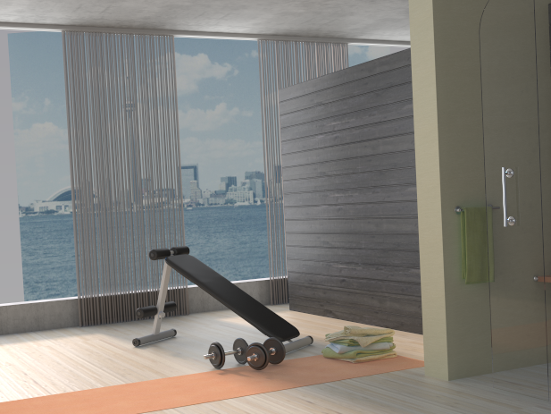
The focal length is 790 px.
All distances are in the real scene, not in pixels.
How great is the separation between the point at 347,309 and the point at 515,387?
9.28 feet

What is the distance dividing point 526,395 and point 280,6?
13.8ft

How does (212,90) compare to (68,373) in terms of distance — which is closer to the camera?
(68,373)

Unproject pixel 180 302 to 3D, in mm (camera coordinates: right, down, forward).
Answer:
(-935, 946, 7762)

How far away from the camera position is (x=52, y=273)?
121 ft

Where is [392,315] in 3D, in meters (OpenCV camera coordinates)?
(0.92, 0.86, 6.36)

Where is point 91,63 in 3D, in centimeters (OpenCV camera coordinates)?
(-172, -134, 734)

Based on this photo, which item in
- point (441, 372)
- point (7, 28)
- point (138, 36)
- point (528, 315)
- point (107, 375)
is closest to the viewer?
point (528, 315)

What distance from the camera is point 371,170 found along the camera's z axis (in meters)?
6.52

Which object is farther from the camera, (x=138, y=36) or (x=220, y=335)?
(x=138, y=36)

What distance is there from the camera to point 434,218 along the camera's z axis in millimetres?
4561

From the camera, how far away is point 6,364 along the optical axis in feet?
18.0

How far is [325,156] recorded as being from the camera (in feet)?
23.2

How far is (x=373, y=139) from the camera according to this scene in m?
6.48

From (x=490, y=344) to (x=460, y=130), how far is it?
4.09 ft

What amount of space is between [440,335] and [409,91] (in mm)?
2195

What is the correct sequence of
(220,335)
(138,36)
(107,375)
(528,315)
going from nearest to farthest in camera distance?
(528,315)
(107,375)
(220,335)
(138,36)

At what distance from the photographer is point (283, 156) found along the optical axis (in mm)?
7719

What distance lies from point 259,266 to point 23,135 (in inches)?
504

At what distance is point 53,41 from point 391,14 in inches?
1262

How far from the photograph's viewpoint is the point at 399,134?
619 centimetres

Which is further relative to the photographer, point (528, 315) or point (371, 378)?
point (371, 378)

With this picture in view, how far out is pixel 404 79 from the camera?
6.12 meters
